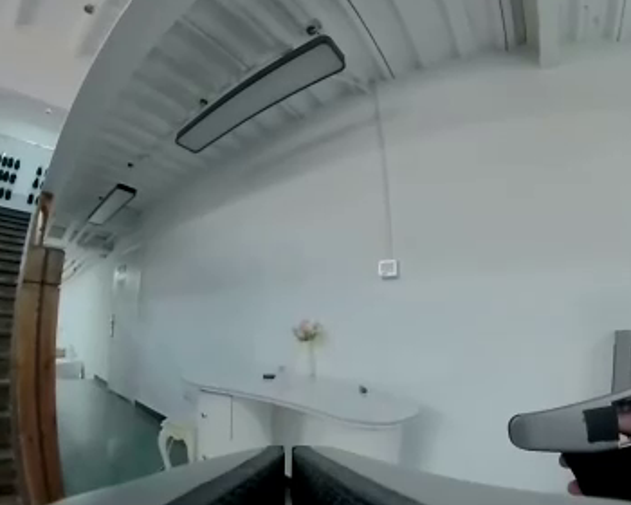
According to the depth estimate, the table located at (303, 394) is 1.00 m from the camera.
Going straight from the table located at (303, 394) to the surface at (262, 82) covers 1.49 m.
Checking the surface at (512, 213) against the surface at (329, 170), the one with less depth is the surface at (512, 213).
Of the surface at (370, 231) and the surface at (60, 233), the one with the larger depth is the surface at (60, 233).
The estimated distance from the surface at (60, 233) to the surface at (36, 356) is 3.91 m.
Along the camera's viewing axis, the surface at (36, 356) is 0.67 m out.
